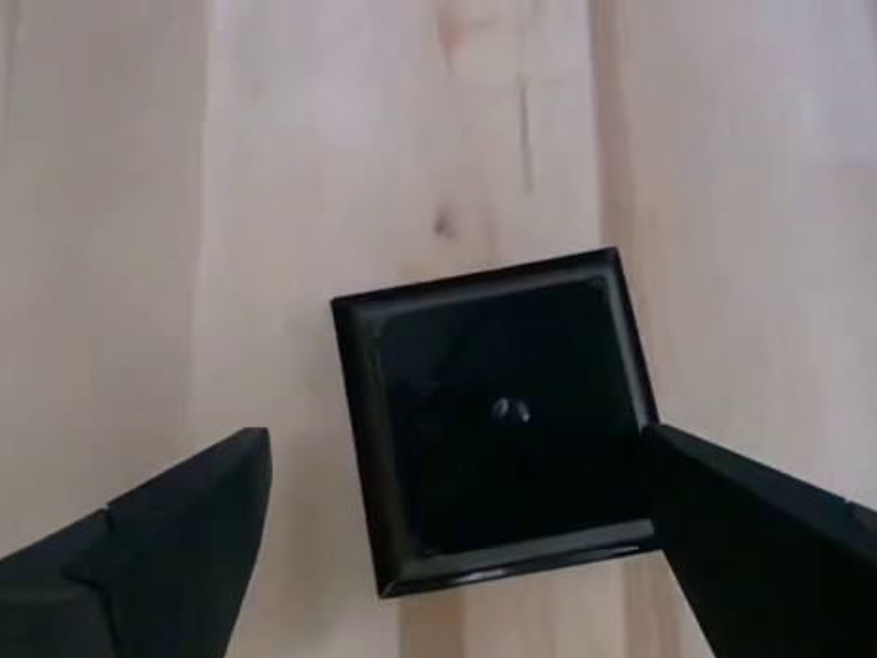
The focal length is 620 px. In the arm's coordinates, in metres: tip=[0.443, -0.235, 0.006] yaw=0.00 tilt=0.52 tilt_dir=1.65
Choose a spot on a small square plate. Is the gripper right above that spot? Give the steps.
Small square plate: pixel (496, 414)
Going straight down, the gripper lands at: (465, 449)
Offset right in the image ≈ 0.005 m
Offset up in the image ≈ 0.006 m
Image right, in the arm's axes = (cos(yaw), sin(yaw)) = (cos(0.00), sin(0.00)) = (1.000, 0.000)
Image up, in the arm's axes = (-sin(yaw), cos(yaw)) = (0.000, 1.000)
Move = offset right · image right + offset up · image up = 0.005 · (1.000, 0.000) + 0.006 · (0.000, 1.000) = (0.005, 0.006) m
Goal = tip + move = (0.443, -0.235) + (0.005, 0.006) = (0.448, -0.229) m
Distance to move = √(0.005² + 0.006²) = 0.008 m
Lined up (within 0.02 m)? 0.008 < 0.02, so yes
